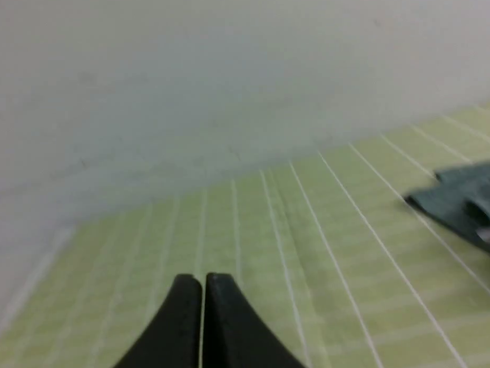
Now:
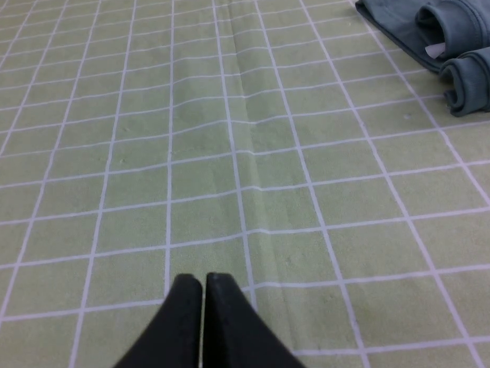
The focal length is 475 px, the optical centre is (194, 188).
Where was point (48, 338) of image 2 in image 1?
out of view
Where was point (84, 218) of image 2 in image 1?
out of view
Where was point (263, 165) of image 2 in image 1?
[336, 360]
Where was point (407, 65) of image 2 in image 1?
[465, 250]
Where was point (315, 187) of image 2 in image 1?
out of view
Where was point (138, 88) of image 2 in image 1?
hidden
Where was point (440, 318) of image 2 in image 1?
out of view
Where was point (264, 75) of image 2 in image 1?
[326, 272]
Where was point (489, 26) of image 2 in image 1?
out of view
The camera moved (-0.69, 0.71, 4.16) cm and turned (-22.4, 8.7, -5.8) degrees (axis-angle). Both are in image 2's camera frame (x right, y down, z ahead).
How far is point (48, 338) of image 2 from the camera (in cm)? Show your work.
Same point in image 1: out of view, so can't triangulate
Depth by eye ≈ 26.0 cm
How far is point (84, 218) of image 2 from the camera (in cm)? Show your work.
Same point in image 1: out of view, so can't triangulate
Depth by eye ≈ 32.5 cm
